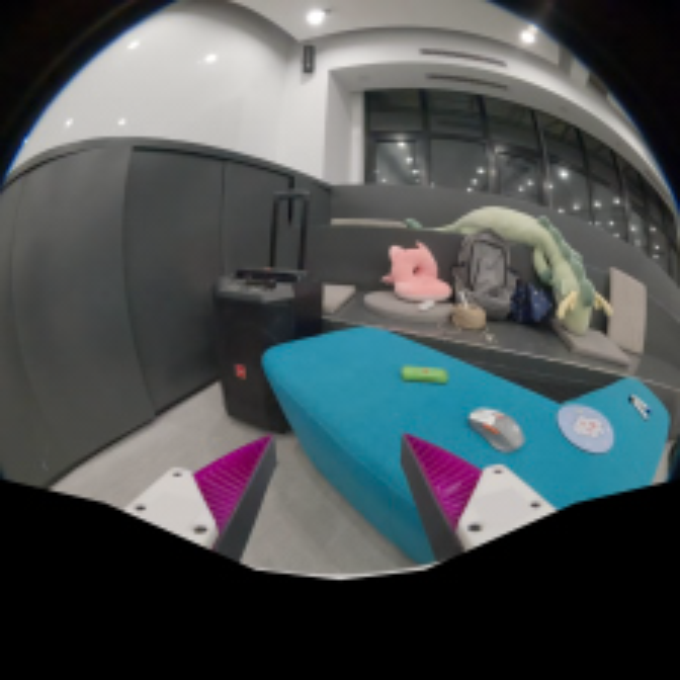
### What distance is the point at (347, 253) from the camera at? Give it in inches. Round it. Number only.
60

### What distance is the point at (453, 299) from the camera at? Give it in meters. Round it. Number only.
1.27

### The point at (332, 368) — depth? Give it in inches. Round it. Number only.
26

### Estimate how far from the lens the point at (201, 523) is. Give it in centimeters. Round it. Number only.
6

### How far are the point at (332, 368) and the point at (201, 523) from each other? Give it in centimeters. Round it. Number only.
60

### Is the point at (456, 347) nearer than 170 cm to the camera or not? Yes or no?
yes

